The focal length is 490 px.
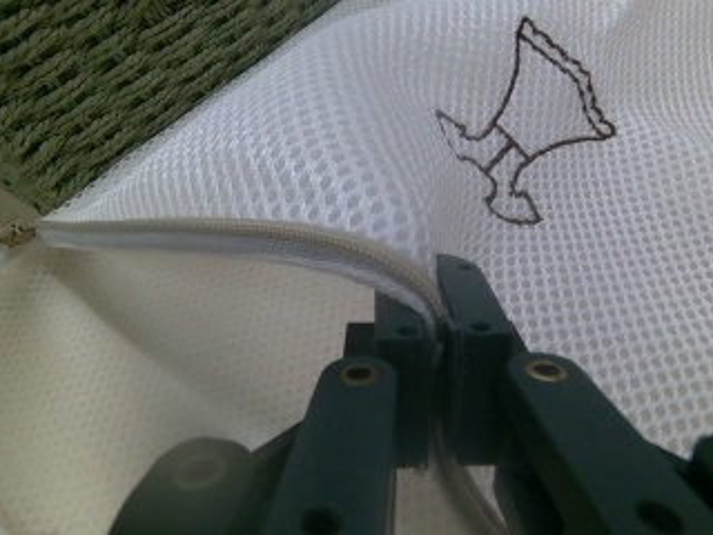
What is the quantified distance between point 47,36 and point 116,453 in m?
0.155

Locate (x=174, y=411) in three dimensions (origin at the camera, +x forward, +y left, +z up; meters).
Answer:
(0.156, 0.057, -0.045)

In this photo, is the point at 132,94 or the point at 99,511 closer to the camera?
the point at 99,511

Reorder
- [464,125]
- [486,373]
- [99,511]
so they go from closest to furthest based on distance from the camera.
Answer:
[486,373] → [99,511] → [464,125]

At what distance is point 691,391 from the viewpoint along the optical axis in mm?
129

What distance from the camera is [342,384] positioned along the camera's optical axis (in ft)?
0.235

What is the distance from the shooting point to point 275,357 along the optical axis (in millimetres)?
153

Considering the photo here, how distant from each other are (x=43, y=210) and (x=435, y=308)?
8.52 inches

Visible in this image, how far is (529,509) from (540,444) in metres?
0.013

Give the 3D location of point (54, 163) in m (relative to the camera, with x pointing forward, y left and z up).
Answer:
(0.213, 0.128, 0.044)

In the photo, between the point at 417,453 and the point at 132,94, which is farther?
the point at 132,94

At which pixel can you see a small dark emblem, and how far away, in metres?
(524, 123), 0.197 metres

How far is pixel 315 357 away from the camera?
0.146m

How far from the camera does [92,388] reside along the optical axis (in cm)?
16.9

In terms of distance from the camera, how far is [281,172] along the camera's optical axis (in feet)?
0.407

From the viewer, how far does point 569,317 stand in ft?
0.516

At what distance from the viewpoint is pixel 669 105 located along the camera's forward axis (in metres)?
0.201
